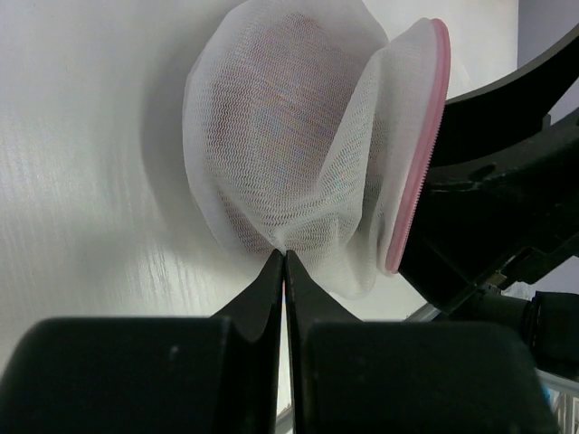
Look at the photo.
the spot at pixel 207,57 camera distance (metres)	0.151
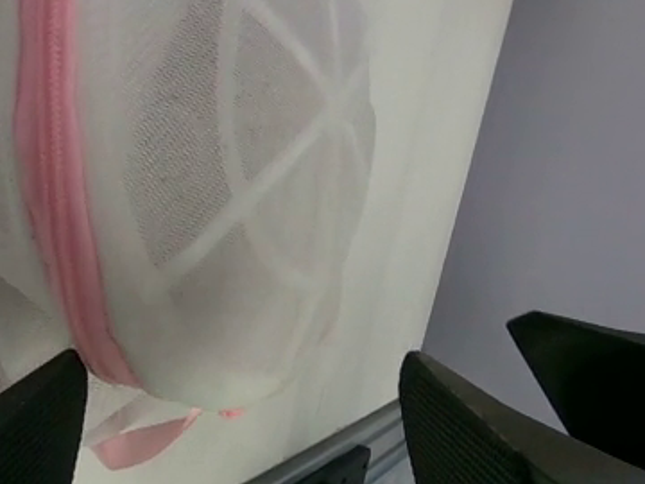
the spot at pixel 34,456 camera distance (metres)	0.112
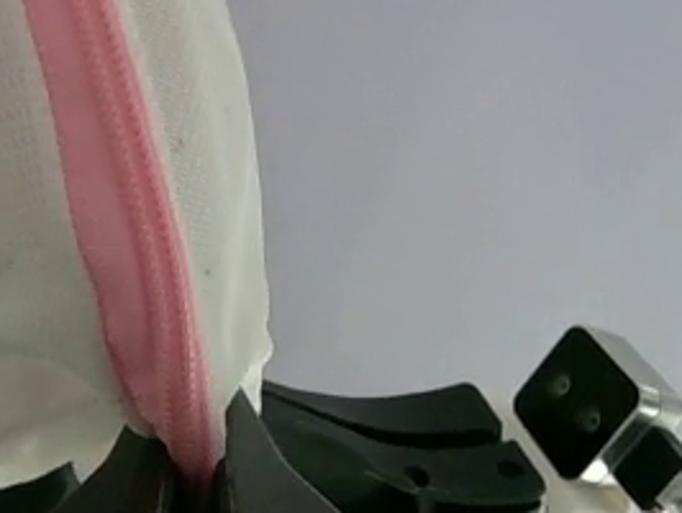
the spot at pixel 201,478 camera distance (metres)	0.101
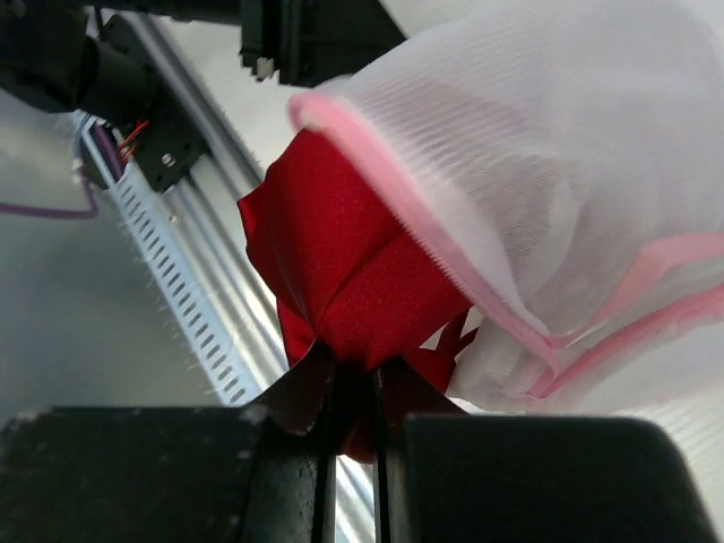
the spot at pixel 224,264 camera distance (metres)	0.372
